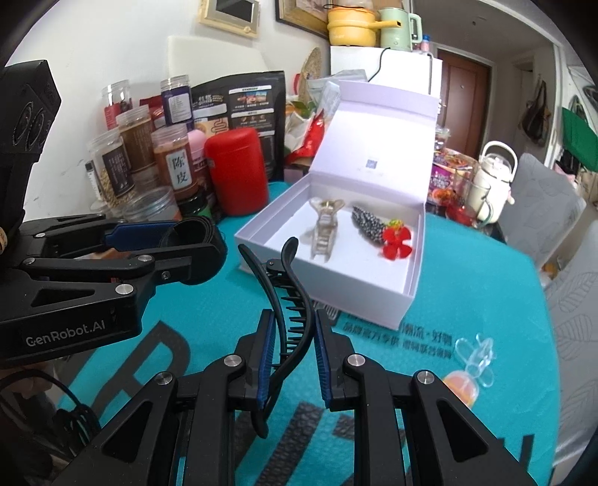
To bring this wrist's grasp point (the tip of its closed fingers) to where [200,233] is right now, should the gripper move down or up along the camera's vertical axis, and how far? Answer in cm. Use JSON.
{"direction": "up", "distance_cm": 5.0}

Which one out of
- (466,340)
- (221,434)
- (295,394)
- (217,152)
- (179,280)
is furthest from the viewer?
(217,152)

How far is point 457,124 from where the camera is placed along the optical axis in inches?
97.71

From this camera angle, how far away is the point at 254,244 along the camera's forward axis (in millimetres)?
268

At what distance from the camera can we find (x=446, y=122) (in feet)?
8.454

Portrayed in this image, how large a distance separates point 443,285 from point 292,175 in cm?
37.4

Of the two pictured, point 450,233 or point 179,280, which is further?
point 450,233

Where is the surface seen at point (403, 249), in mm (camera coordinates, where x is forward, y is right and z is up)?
(310, 159, 8)

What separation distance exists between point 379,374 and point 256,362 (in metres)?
0.045

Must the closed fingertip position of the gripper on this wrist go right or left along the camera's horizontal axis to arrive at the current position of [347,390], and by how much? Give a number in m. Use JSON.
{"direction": "right", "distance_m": 0.017}

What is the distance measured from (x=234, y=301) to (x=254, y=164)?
0.774 ft

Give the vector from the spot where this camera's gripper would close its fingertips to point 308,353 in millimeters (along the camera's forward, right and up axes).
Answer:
(92, 14, -64)

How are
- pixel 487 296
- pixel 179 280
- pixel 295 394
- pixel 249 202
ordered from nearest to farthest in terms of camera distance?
pixel 179 280, pixel 295 394, pixel 487 296, pixel 249 202

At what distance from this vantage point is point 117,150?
0.236 m

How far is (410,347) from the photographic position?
8.53 inches

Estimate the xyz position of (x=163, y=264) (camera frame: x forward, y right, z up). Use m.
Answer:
(0.096, -0.062, -0.005)

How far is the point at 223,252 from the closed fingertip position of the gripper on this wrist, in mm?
58

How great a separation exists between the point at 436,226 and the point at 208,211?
419 millimetres

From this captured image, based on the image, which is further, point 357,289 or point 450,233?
point 450,233

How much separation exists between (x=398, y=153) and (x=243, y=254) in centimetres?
37.3

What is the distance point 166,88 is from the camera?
28.4cm

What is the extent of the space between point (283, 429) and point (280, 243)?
0.254m

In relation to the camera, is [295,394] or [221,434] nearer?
[221,434]

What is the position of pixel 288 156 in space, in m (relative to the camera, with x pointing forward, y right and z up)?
(0.472, -0.012, 0.216)

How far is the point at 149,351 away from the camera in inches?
8.49

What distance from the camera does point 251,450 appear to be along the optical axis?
146mm

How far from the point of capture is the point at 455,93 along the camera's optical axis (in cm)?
217.9
